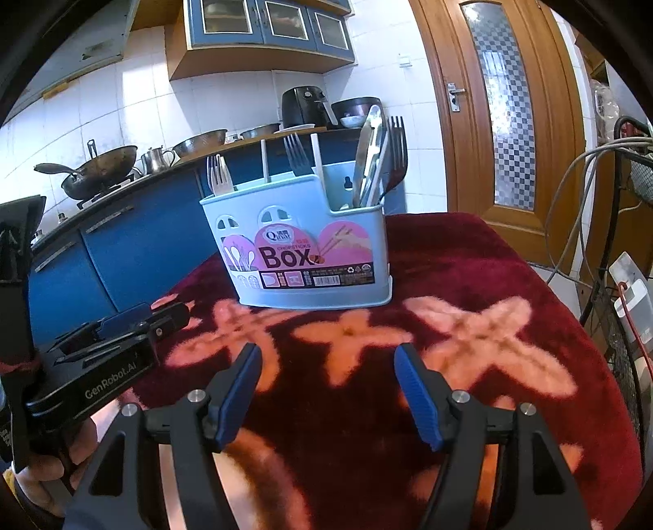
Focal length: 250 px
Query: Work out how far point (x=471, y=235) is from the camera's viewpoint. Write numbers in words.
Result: Fourteen inches.
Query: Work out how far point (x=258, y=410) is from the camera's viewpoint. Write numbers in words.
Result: Six inches.
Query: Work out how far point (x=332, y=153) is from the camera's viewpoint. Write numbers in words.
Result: Thirty-nine inches.
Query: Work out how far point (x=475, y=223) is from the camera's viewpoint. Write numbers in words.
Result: Sixteen inches.
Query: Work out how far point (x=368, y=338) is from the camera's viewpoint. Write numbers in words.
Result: Eight inches.
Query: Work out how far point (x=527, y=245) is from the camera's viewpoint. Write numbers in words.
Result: Forty-four inches.
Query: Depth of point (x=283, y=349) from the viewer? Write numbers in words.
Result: Eight inches.
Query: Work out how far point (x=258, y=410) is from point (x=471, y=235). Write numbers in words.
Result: Fifteen inches.
